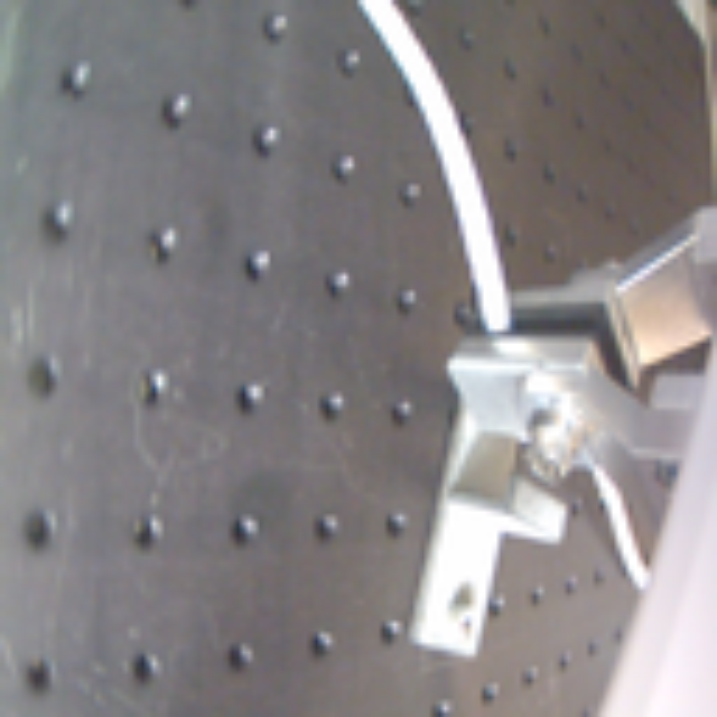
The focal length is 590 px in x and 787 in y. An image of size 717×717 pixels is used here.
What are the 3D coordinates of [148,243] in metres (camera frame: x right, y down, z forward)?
(-0.047, -0.019, 0.128)

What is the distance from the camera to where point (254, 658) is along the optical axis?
0.141 metres

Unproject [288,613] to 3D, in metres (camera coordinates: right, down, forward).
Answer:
(-0.017, 0.050, 0.148)

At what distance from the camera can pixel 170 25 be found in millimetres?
130

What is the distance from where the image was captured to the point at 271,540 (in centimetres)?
14.5

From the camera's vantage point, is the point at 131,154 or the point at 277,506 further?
the point at 277,506

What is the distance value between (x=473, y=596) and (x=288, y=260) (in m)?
0.103

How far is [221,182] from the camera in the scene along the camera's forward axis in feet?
0.454

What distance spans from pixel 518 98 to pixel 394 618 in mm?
148

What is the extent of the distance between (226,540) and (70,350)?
50mm

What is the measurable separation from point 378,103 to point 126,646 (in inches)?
5.12

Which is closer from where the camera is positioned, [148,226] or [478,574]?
[148,226]

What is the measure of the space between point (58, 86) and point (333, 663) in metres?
0.131

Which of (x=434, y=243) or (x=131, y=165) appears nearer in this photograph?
(x=131, y=165)

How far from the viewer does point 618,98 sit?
262 millimetres

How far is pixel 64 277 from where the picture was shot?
11.6cm

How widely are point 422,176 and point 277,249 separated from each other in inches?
2.19

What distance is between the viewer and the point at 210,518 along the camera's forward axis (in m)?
0.135

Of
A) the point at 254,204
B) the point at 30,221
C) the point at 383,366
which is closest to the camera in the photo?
the point at 30,221

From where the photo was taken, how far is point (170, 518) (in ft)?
0.425

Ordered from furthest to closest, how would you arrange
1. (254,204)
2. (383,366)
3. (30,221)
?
(383,366) > (254,204) > (30,221)

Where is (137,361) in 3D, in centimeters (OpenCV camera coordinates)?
(-4.8, 0.1, 12.6)

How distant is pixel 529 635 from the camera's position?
210mm
